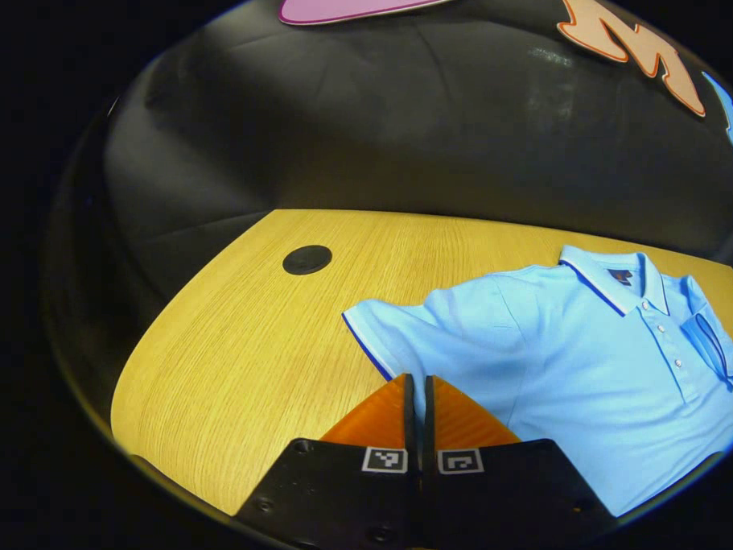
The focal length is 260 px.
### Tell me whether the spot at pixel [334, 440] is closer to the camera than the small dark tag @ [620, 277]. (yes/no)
yes

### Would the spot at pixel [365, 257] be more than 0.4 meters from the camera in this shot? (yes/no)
no

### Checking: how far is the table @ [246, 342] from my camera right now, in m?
0.18 meters

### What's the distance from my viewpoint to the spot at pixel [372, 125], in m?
0.25 meters

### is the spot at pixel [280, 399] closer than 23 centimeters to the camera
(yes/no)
yes

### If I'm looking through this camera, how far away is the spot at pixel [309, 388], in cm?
14 centimeters

